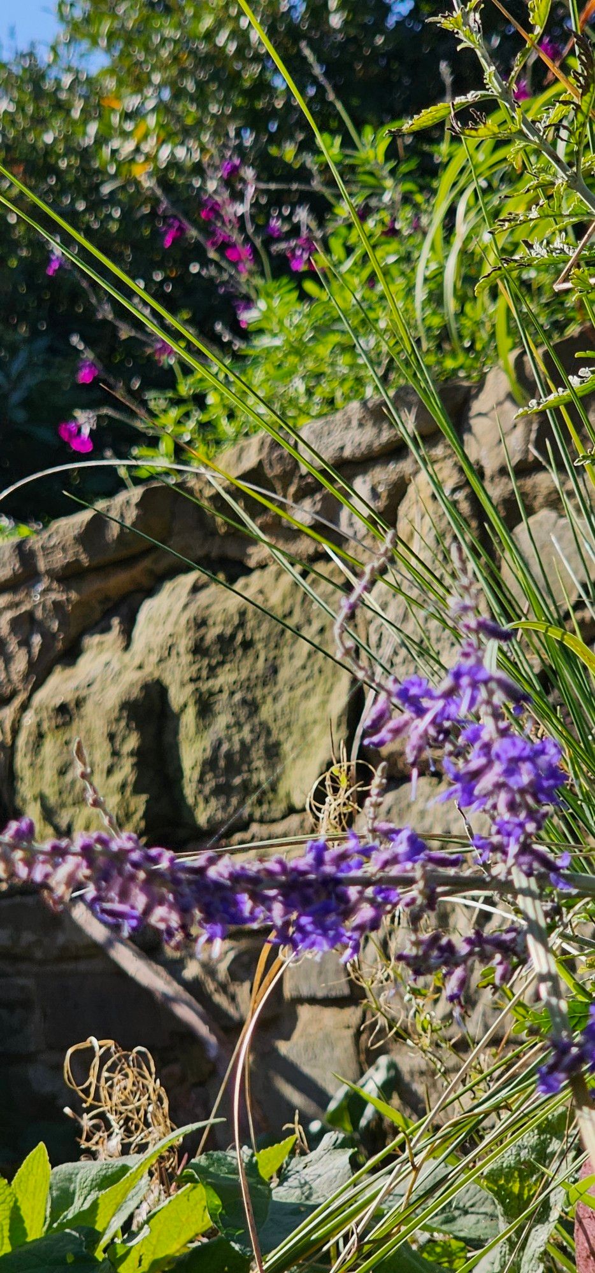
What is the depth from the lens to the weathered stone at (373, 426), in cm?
202.3
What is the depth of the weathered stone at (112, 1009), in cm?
233.6
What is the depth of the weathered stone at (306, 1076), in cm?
202.7
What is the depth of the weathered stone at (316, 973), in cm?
200.0
